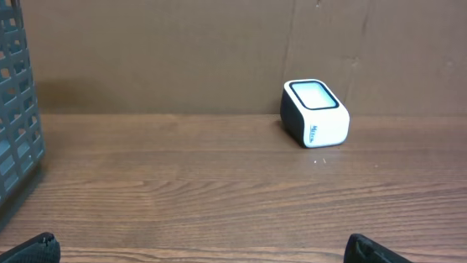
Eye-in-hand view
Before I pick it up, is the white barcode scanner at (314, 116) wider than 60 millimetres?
yes

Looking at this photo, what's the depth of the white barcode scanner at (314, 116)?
18.1 inches

